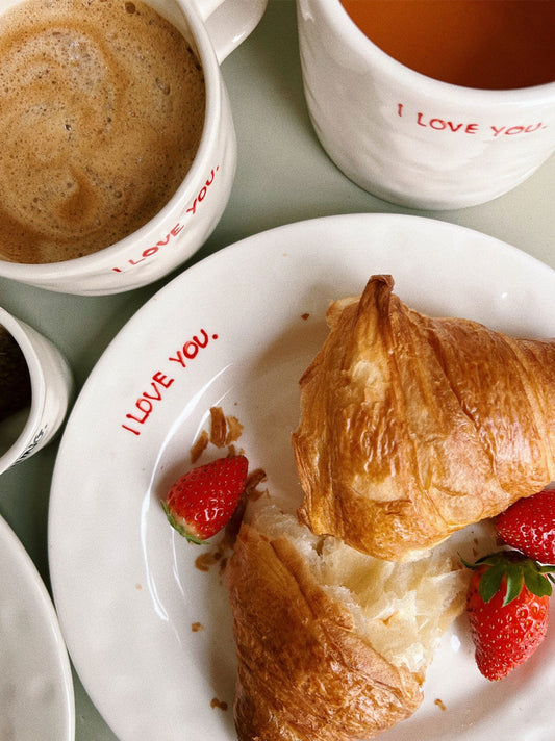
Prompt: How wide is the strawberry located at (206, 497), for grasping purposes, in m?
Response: 0.02 m

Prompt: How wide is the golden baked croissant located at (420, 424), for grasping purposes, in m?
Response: 0.08 m

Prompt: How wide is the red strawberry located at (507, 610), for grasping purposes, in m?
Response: 0.03 m

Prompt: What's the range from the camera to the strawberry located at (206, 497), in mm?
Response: 380 mm

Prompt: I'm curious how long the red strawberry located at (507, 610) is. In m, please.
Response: 0.04 m

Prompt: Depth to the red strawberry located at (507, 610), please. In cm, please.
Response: 37 cm

